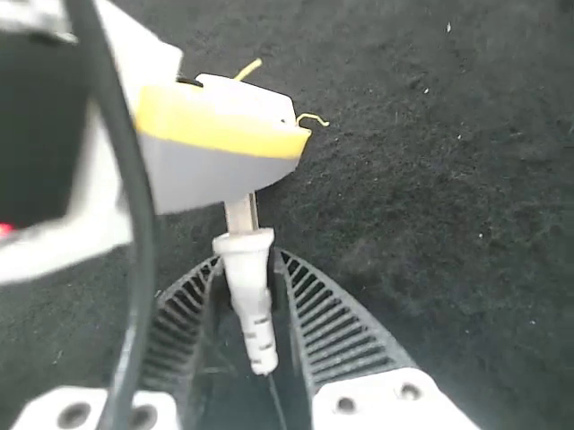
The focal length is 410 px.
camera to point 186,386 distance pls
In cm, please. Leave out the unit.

8

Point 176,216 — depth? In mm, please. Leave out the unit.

184

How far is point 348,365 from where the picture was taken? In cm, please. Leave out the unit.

9

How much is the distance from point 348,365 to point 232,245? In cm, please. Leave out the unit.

5

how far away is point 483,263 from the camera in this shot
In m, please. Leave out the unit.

0.16

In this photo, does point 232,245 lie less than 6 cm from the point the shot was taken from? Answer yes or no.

no

